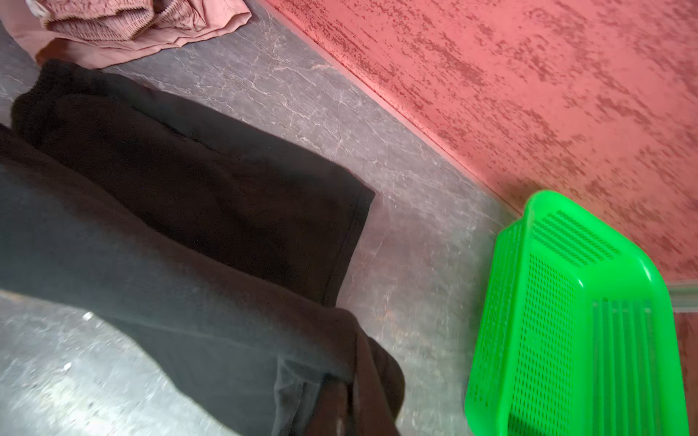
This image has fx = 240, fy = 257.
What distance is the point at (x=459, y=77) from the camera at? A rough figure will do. Maybe 394 mm.
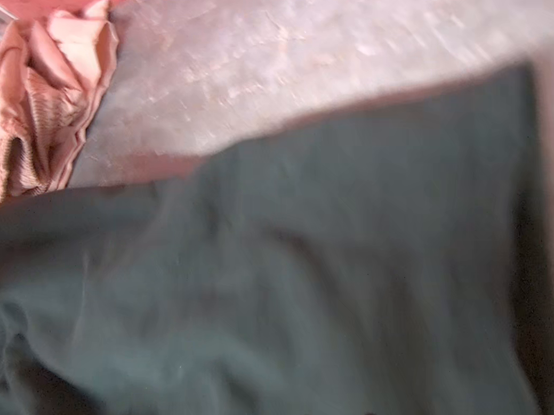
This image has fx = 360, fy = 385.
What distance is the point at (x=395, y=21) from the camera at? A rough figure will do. Maybe 232 mm.
